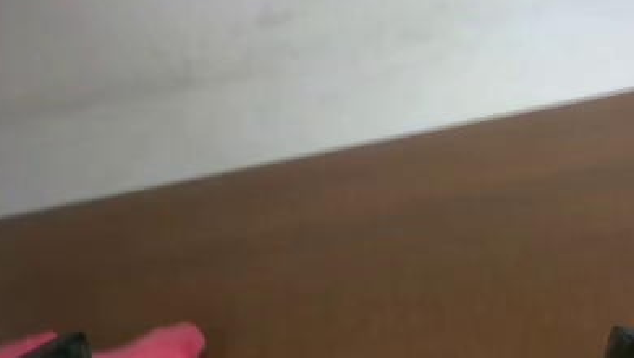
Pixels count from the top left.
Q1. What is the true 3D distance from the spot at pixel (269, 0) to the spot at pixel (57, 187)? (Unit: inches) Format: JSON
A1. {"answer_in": 13.9}

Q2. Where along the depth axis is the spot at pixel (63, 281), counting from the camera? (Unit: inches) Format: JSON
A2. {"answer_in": 20.8}

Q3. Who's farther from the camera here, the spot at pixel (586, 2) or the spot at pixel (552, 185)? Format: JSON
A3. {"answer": "spot at pixel (586, 2)"}

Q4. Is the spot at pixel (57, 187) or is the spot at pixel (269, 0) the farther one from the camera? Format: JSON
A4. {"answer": "spot at pixel (57, 187)"}

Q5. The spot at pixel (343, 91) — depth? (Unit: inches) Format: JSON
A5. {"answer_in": 24.2}

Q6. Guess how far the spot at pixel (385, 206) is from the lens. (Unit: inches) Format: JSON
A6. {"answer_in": 20.2}

